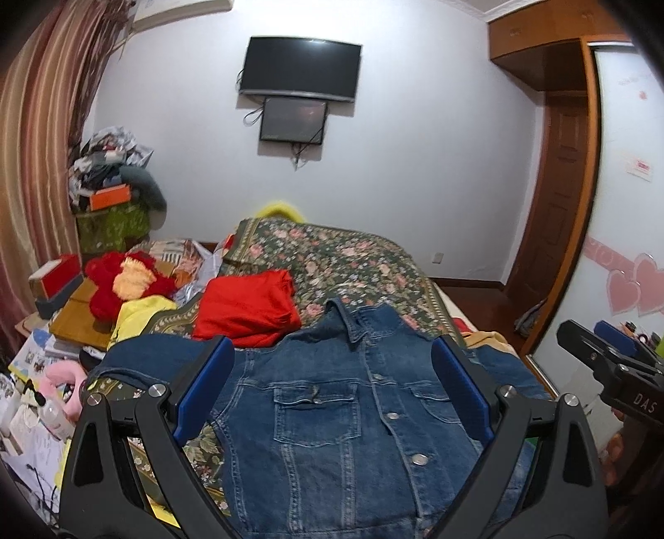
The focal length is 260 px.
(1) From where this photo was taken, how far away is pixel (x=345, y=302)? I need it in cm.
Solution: Roughly 62.3 cm.
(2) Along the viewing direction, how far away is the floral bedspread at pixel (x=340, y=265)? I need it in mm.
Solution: Its depth is about 858 mm.
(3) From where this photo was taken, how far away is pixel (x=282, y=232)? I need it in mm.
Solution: It's 906 mm away.
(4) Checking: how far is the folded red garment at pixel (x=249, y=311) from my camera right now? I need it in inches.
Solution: That's 22.0 in.
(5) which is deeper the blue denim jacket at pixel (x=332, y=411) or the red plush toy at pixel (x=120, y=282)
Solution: The red plush toy lies farther out.
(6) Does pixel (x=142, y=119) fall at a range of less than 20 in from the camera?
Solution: no
